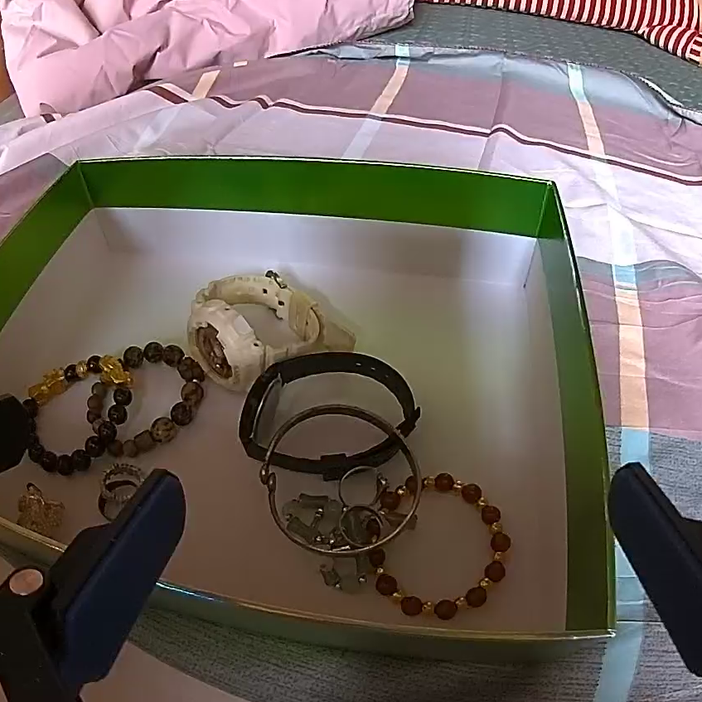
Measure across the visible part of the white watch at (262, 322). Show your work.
Physical size ≈ 6.6 cm
Edges: (189, 350), (317, 302)
Size in the image = √((317 − 189)² + (350 − 302)²) = 137 px
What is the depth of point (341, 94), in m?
0.47
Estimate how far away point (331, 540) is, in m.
0.18
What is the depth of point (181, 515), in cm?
9.8
